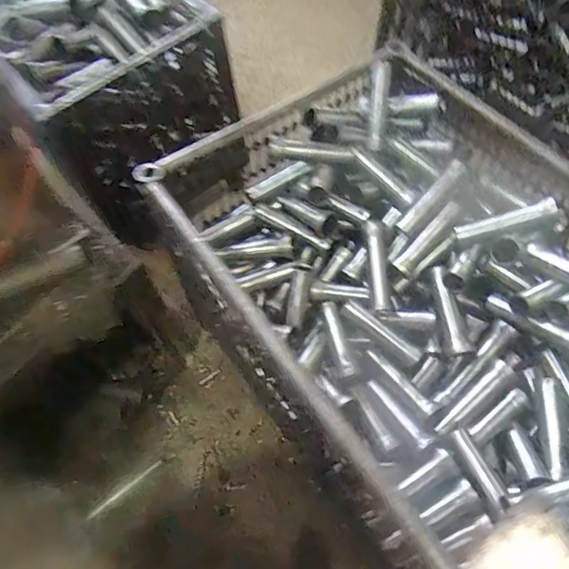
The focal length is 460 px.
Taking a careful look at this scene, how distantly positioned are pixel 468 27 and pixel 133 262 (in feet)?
4.32

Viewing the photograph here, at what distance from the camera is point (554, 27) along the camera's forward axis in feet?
4.29

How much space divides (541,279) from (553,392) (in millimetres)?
212

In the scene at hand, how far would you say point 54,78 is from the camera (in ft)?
3.61

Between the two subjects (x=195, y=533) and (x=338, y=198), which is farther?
(x=195, y=533)

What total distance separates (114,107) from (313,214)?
53.7 centimetres

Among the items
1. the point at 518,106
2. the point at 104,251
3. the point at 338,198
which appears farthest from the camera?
the point at 518,106

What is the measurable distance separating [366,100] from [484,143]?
30.0 centimetres

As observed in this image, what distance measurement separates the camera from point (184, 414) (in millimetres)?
1287

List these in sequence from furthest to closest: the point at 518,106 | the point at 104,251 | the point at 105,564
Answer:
the point at 518,106
the point at 105,564
the point at 104,251

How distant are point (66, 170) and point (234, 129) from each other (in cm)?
47.0

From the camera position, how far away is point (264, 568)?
3.895 feet

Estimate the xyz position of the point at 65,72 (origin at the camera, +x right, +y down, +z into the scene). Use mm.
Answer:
(-518, -502, 1096)

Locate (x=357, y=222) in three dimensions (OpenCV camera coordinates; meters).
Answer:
(0.162, -0.138, 1.031)

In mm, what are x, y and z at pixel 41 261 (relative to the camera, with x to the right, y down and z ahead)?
(-443, -43, 846)

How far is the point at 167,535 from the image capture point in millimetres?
1235

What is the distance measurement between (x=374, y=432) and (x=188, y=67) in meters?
0.96

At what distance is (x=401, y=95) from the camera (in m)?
1.04

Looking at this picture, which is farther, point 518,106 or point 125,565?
point 518,106

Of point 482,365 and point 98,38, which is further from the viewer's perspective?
point 98,38

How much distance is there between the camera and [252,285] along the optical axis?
3.391ft

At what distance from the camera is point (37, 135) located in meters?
1.06

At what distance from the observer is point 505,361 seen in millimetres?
895
